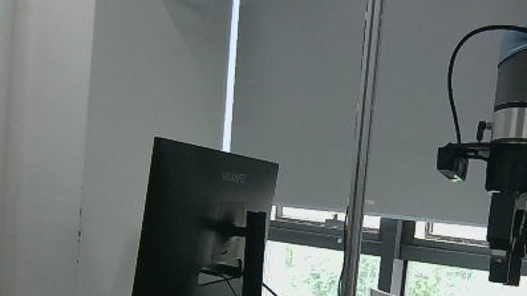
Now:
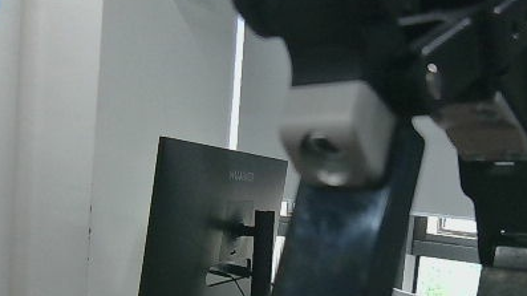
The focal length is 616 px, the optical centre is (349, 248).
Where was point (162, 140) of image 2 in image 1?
[156, 140]
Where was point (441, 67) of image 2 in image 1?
moved
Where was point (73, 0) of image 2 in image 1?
[65, 5]
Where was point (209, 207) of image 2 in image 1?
[201, 208]
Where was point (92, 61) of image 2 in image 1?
[83, 65]
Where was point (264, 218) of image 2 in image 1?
[256, 219]
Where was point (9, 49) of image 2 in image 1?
[0, 53]
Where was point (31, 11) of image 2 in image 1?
[22, 15]
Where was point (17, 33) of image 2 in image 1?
[9, 37]
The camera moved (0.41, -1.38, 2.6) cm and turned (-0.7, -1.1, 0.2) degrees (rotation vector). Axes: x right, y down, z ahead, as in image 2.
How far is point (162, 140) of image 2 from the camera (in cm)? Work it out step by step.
Match in image 1: (156, 140)
Lens distortion: small
Without the rotation = (156, 140) rotated by (0.7, 1.1, -0.2) degrees = (168, 134)
Shift in x = 168 − 162 = 6 px, too small to triangulate
Depth by eye ≈ 96.8 cm
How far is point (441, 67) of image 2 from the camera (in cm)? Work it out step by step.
Match in image 1: it moved, so can't triangulate
Depth by eye ≈ 16.0 cm
